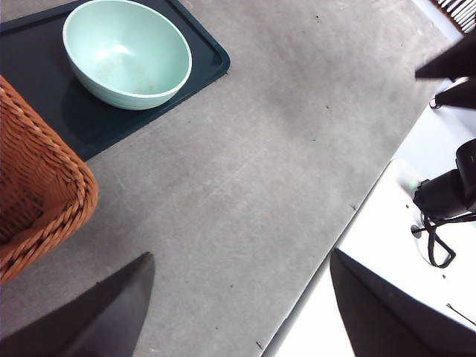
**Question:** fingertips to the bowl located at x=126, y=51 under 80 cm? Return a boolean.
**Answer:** true

